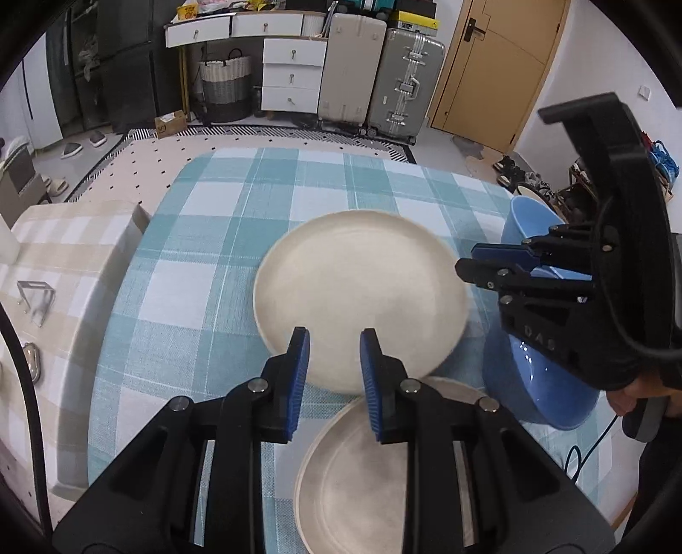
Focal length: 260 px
The surface at [216, 135] is at a depth of 1.568 m.
In this image, the depth of the surface at [336, 96] is roughly 1.546 m.
Seen from the camera, of the surface at [190, 246] and the surface at [328, 325] the further one is the surface at [190, 246].
The surface at [251, 297] appears at a camera distance of 0.303 m.
